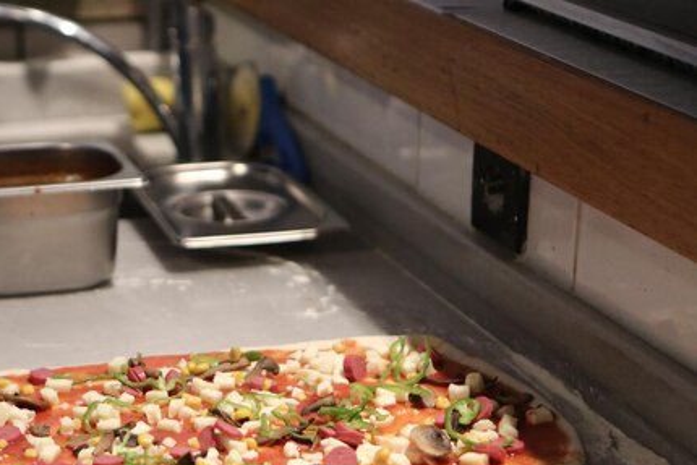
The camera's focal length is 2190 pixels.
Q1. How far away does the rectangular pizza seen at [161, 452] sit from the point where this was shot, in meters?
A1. 1.368

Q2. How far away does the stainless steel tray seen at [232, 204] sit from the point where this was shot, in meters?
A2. 1.810

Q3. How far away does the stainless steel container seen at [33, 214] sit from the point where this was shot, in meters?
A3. 1.621

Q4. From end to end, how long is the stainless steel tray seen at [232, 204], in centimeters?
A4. 17.2

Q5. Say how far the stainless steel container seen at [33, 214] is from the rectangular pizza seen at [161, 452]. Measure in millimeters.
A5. 316

